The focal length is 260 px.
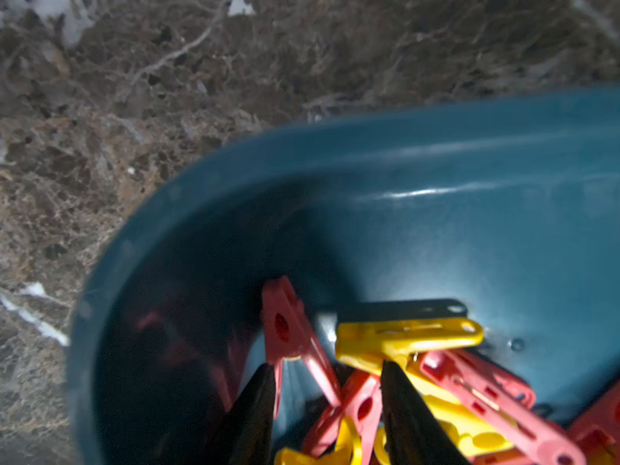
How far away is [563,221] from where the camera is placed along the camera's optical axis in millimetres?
92

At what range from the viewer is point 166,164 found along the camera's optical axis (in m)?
0.105

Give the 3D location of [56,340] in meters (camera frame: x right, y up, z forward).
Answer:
(-0.118, -0.047, 0.130)

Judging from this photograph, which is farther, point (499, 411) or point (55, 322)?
point (55, 322)

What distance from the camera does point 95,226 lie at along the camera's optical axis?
0.114m

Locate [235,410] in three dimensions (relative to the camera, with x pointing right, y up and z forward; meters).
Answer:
(-0.020, -0.045, 0.074)

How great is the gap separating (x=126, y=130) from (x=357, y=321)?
115 millimetres

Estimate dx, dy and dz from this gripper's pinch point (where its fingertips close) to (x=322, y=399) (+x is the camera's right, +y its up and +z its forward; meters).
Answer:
(0.000, -0.022, 0.022)

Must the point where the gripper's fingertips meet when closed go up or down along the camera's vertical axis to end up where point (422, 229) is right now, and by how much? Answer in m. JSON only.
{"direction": "up", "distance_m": 0.049}

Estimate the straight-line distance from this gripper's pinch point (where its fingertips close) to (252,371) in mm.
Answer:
35

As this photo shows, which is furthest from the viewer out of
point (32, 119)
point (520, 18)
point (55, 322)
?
point (55, 322)

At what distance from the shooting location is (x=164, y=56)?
0.314 feet

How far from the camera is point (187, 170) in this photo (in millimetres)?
104

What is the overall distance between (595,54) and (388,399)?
0.426 ft

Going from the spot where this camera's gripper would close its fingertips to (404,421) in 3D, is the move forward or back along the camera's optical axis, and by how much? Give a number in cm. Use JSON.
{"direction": "back", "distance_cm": 2.6}

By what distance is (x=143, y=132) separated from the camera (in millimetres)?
103

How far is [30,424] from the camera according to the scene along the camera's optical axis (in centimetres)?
14.4

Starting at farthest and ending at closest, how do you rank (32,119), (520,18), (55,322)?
(55,322)
(32,119)
(520,18)

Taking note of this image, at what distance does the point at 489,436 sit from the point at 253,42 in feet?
0.544

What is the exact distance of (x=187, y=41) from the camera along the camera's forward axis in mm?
94

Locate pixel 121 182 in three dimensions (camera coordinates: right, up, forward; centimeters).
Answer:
(-7.5, 1.9, 10.9)

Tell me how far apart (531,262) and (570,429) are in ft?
0.253

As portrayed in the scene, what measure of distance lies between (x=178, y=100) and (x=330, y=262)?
3.17 inches

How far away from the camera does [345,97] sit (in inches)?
3.66

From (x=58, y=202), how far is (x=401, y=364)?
151 mm

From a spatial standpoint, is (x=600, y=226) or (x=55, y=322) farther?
(x=55, y=322)
